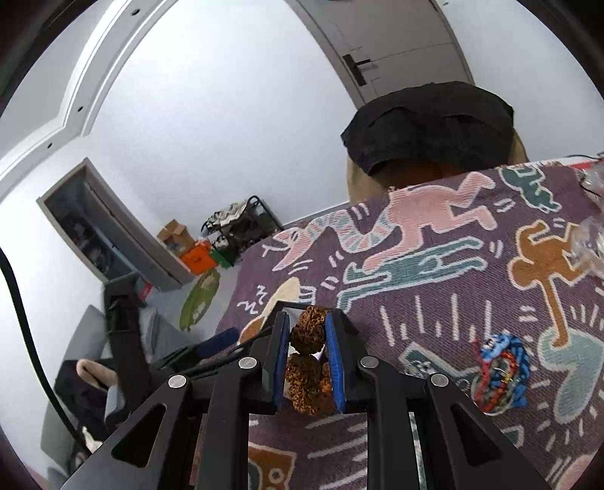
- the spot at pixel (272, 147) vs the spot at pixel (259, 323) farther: the spot at pixel (272, 147)
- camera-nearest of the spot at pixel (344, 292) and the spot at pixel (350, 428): the spot at pixel (350, 428)
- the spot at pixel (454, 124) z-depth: 400 millimetres
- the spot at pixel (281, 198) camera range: 1894 millimetres
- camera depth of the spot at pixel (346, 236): 437 millimetres
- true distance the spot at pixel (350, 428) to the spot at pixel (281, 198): 1848 millimetres
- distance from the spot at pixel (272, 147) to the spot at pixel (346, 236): 1424 millimetres
